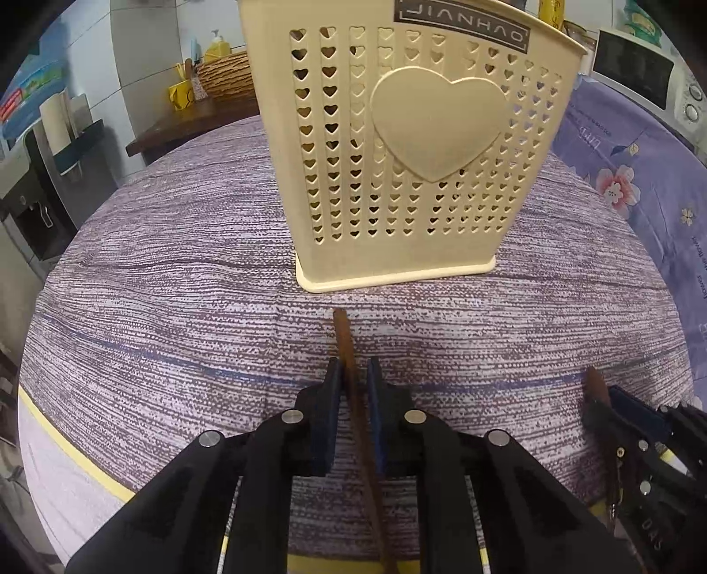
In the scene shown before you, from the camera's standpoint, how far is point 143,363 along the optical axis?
12.6 centimetres

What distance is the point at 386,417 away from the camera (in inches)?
3.21

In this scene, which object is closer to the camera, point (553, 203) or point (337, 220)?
point (337, 220)

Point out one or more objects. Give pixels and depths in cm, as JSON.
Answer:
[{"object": "holder", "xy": [411, 145], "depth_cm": 9.0}, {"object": "thin brown stick", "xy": [349, 353], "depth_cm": 13.4}]

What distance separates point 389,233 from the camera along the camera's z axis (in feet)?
0.441

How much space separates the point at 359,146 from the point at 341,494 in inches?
5.62

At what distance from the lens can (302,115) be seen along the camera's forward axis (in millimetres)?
77

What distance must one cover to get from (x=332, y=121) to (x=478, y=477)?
0.124 meters

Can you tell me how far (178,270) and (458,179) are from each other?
0.618 ft

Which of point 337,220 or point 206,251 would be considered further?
point 206,251

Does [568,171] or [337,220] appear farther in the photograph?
[568,171]

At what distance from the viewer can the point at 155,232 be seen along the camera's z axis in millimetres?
196

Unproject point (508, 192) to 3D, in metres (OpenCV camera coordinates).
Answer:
(0.080, -0.054, 0.116)

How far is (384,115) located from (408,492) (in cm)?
15.1

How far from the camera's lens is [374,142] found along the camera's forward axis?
9.0cm

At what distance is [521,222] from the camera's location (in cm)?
20.2

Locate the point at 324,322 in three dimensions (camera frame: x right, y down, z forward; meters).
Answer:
(-0.016, 0.014, 0.146)

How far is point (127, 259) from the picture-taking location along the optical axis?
0.597 ft
